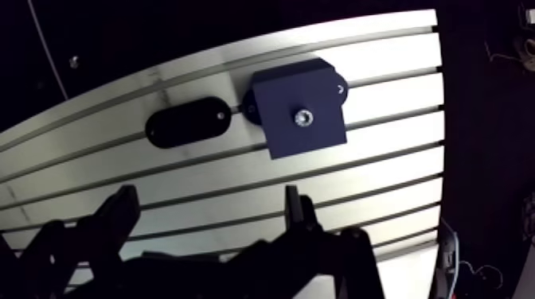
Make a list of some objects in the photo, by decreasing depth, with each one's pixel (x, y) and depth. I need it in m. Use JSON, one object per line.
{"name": "silver metal bolt", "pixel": [73, 61], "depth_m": 1.126}
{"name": "black oval plate", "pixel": [206, 118], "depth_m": 0.332}
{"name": "silver metal bolt", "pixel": [303, 118], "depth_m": 0.267}
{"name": "dark blue box", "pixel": [298, 104], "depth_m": 0.266}

